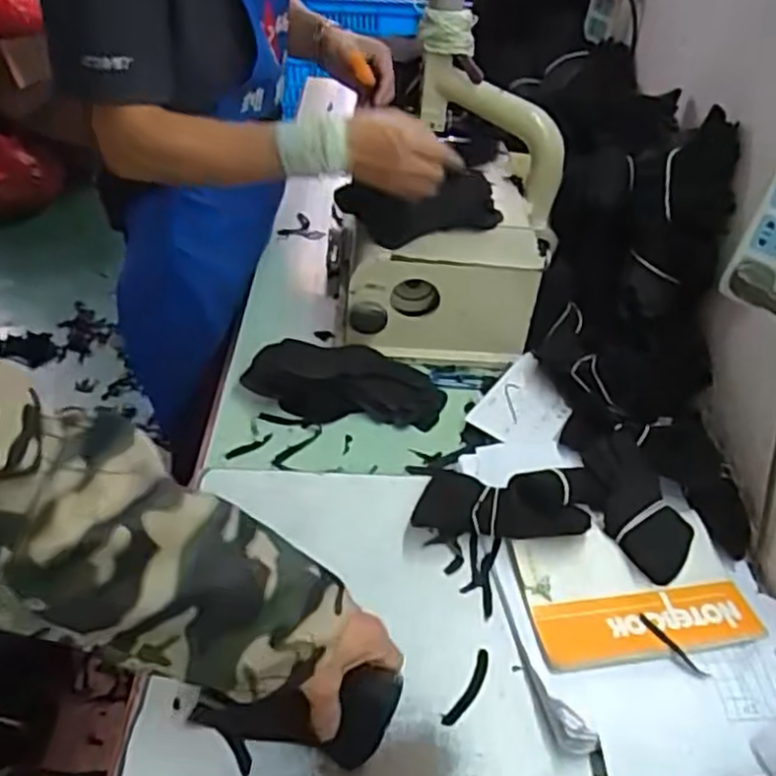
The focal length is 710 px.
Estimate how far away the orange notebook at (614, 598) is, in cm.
64.7
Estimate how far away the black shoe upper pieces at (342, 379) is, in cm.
81.6
